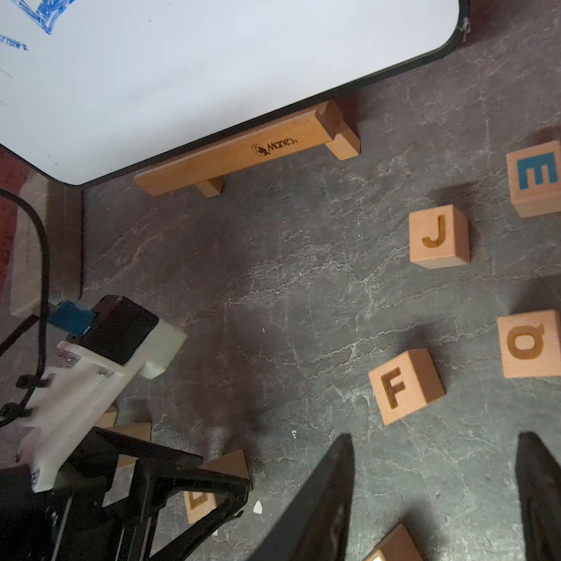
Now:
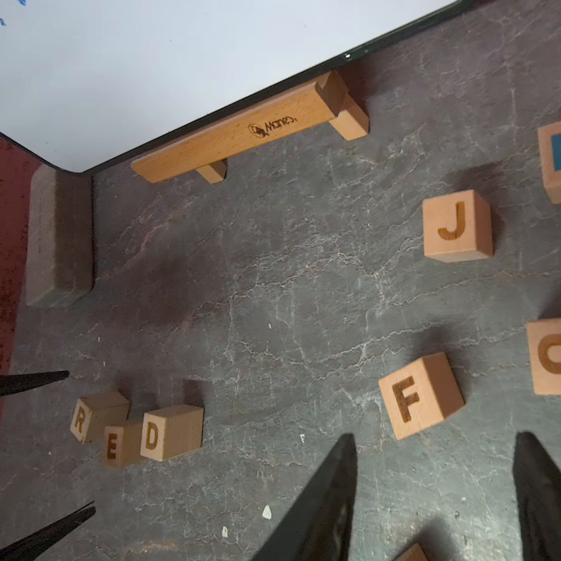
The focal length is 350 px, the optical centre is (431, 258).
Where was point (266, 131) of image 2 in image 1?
[268, 150]
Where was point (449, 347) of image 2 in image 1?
[431, 344]
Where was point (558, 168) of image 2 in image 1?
[522, 188]
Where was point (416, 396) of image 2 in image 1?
[402, 385]
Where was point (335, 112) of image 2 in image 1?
[331, 136]
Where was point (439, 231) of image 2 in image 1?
[423, 240]
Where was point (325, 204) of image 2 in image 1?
[319, 217]
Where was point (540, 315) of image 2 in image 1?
[510, 312]
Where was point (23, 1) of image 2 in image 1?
[48, 31]
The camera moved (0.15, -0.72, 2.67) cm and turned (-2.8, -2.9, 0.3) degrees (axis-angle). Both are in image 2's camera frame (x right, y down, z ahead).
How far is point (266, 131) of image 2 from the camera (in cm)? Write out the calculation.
Same point in image 1: (268, 150)
Lens distortion: small, but non-square pixels can throw off triangulation
Depth by eye: about 21.9 cm
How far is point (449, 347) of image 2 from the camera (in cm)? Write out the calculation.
Same point in image 1: (431, 344)
Lens distortion: small
Without the rotation = (431, 344) rotated by (2.8, 2.9, -0.3) degrees = (449, 326)
Parallax in y = 326 - 347 = -21 px
Pixels from centre = 326 - 258 = 68 px
Depth = (focal length * move down - pixels from centre * move ahead) / parallax = (350 * (-0.72) - 68 * 2.67) / (-21) = (-252 - 181.56) / (-21) = -433.56 / (-21) = 20.6 cm
